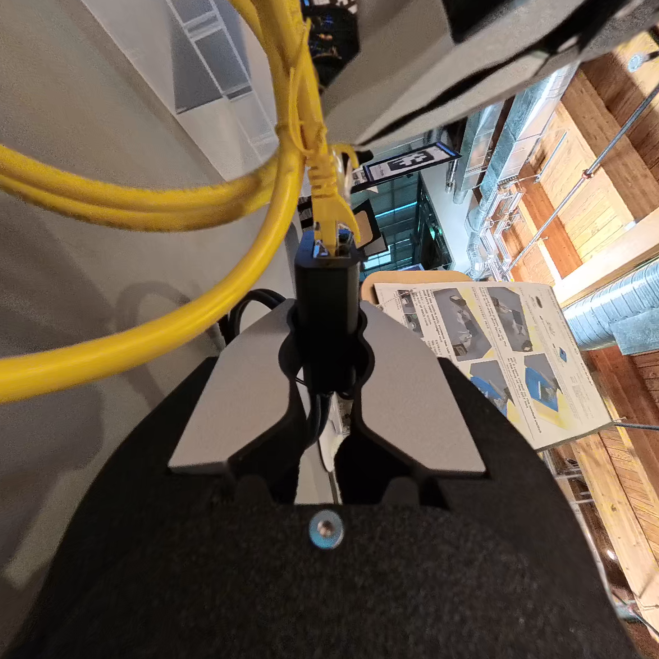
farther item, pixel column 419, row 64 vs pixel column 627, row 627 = pixel column 627, row 627
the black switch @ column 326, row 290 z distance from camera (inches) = 3.6
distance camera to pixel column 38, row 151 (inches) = 5.2
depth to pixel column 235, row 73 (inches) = 9.0
